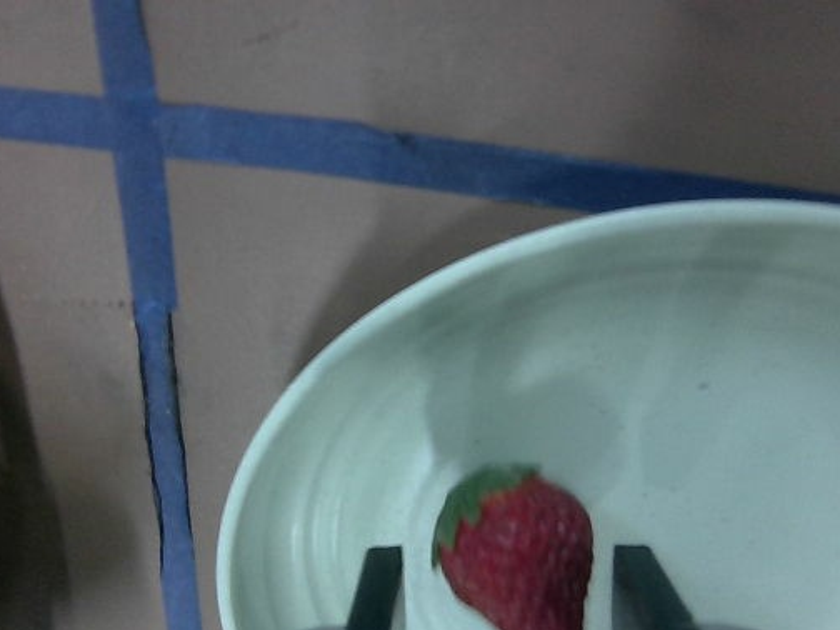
Query: Would a small pan to the left move the plate at [744, 375] closer to the edge of the picture?
Result: yes
Query: If I pad the canvas so the plate at [744, 375] ends up centred, which side needs the extra padding, right or left?
Result: right
